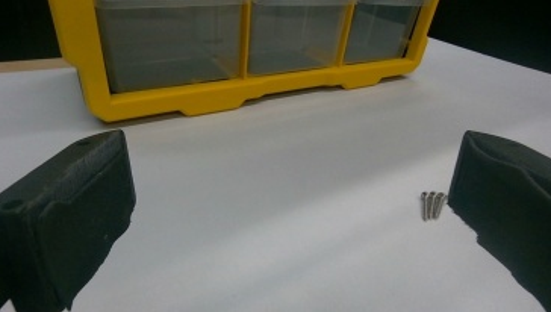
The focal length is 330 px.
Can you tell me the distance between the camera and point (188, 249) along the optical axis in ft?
0.577

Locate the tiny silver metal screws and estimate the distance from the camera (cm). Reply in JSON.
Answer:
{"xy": [432, 203], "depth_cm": 23.1}

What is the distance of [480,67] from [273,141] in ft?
1.451

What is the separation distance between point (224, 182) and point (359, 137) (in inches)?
5.42

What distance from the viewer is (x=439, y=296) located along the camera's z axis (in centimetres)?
16.9

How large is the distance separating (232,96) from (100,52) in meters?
0.114

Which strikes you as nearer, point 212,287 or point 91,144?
point 91,144

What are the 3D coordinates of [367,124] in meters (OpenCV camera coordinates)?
(0.089, -0.030, 0.322)

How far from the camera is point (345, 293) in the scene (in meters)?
0.164

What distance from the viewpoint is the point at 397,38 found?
411mm

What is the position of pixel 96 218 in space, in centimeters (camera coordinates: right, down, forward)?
(-3.9, 1.4, 7.1)

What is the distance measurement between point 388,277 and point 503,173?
121 millimetres

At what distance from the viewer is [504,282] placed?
0.181 metres

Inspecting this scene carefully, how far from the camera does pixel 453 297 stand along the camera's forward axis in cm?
16.9

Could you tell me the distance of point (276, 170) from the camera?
0.798 feet

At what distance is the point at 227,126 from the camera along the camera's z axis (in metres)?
0.288

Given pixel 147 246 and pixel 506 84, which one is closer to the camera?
pixel 147 246

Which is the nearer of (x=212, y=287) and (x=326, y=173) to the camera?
(x=212, y=287)
